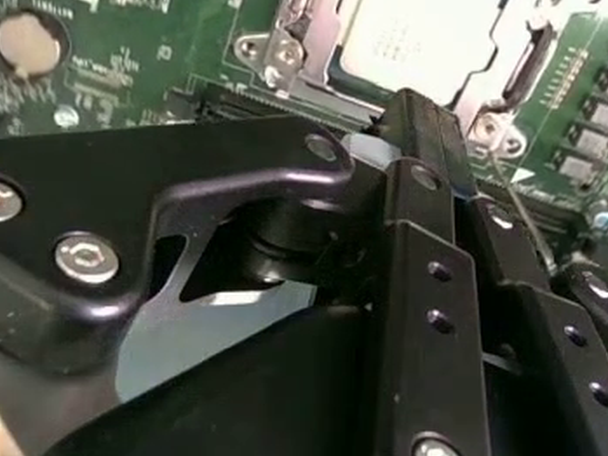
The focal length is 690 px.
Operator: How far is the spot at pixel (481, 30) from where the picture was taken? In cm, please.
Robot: That's 20.2 centimeters.
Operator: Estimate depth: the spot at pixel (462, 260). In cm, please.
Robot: Approximately 9.7 centimeters.
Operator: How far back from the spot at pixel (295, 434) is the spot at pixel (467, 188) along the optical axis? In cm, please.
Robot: 5.8 centimeters more distance.
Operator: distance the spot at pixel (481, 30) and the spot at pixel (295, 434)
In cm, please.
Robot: About 16.5 centimeters.
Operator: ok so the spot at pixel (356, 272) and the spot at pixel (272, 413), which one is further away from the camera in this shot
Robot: The spot at pixel (356, 272) is more distant.
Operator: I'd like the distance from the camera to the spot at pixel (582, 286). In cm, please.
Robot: Close to 11.1 centimeters.
